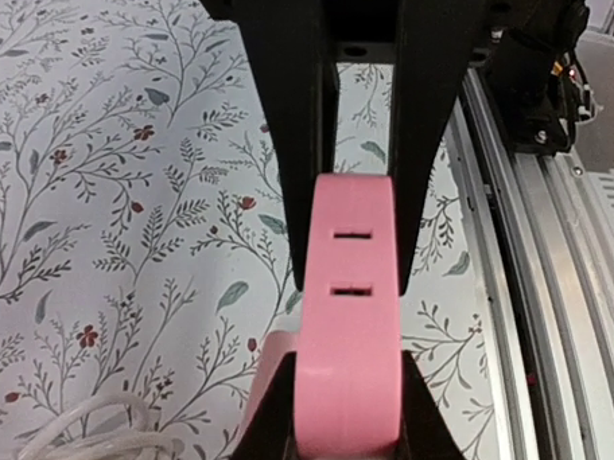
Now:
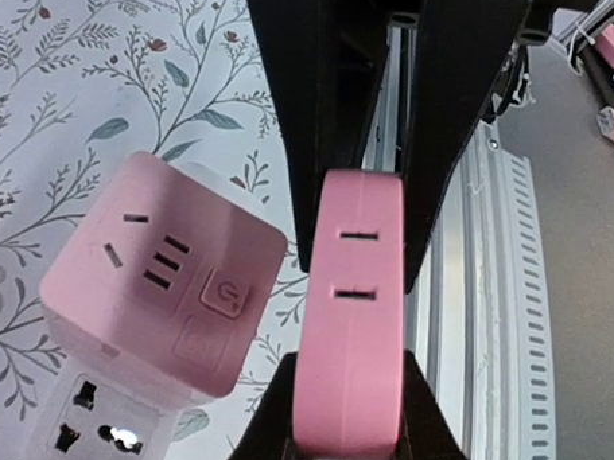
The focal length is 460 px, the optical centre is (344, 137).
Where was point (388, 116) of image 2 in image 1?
[475, 184]
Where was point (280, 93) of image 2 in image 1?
moved
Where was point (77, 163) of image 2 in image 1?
[215, 333]
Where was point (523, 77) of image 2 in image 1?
[583, 88]
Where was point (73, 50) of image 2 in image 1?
[175, 233]
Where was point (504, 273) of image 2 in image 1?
out of view
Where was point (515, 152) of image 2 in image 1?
[600, 169]
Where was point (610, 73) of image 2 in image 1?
out of view
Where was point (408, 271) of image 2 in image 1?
on the gripper
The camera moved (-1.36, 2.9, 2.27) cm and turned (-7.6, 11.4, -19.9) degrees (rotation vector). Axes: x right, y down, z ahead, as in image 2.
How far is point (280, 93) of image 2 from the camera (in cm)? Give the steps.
Same point in image 1: it moved, so can't triangulate
Estimated depth ≈ 9.9 cm
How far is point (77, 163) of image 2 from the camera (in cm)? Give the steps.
Same point in image 1: (215, 333)
Lens distortion: too large to triangulate
Estimated depth ≈ 20.8 cm
